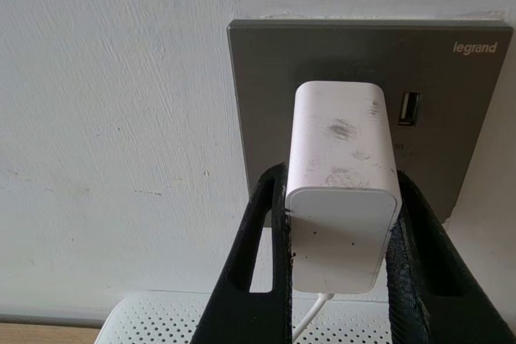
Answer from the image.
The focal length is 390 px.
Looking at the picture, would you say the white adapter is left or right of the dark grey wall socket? Left.
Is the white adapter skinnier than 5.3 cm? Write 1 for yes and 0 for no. 1
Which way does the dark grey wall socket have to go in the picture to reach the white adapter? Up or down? Down.
